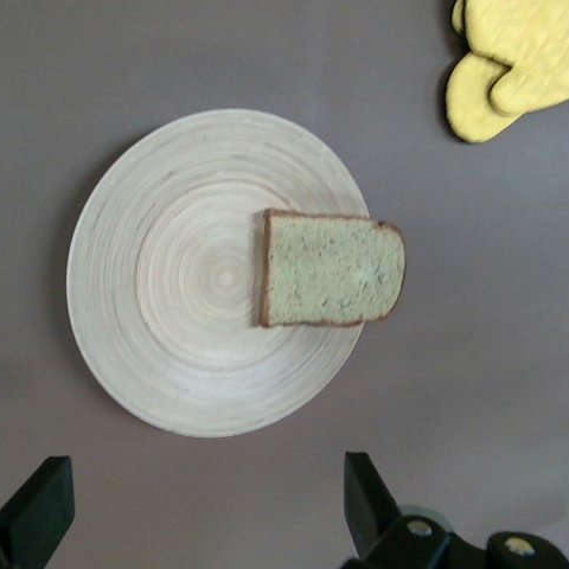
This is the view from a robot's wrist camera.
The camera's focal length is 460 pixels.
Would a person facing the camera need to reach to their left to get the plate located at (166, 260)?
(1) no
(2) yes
(1) no
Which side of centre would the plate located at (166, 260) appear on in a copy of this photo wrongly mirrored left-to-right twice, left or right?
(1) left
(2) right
(1) left
